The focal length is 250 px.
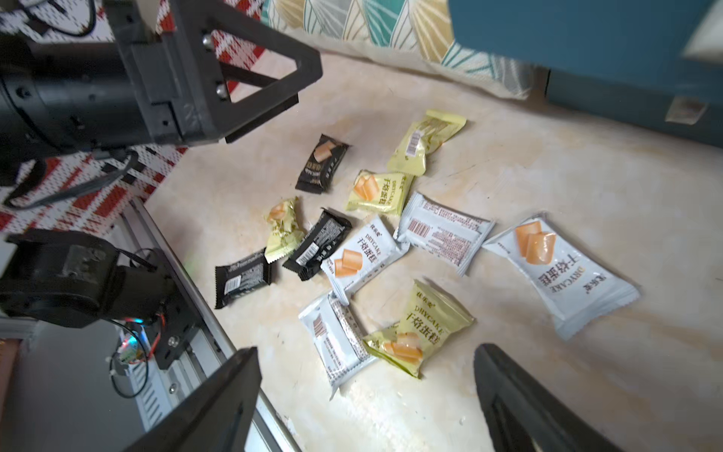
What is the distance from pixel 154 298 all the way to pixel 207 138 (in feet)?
1.025

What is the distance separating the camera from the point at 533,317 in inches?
7.68

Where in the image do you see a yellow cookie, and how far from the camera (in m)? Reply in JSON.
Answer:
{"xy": [426, 325], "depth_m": 0.197}

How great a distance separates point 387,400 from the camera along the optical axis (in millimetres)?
212

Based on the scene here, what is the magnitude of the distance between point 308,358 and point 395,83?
0.346 m

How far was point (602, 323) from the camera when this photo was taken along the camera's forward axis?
0.178 metres

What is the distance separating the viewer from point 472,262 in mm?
228

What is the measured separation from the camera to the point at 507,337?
7.75 inches

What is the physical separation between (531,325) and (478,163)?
14.8cm

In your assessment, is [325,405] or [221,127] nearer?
[221,127]

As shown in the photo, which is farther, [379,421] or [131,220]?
[131,220]

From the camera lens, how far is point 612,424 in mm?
158

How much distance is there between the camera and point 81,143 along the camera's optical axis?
15.4 centimetres

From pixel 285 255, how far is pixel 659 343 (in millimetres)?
332

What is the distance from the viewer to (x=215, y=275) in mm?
324

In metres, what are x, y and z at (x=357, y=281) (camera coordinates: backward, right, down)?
(-0.248, -0.006, 0.054)

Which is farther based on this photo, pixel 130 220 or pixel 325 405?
pixel 130 220

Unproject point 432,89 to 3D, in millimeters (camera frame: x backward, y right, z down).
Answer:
(-331, 90, -162)
